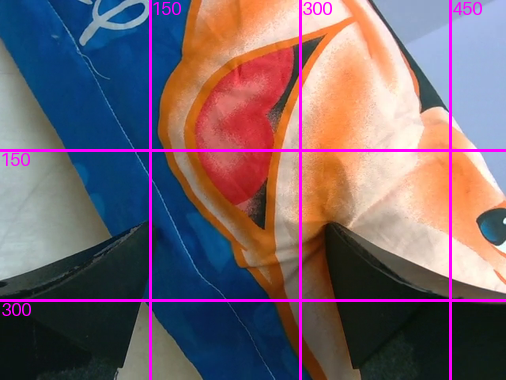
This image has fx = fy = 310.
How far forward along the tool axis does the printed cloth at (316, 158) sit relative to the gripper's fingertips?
0.019 metres
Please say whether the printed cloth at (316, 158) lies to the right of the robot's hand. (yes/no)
yes
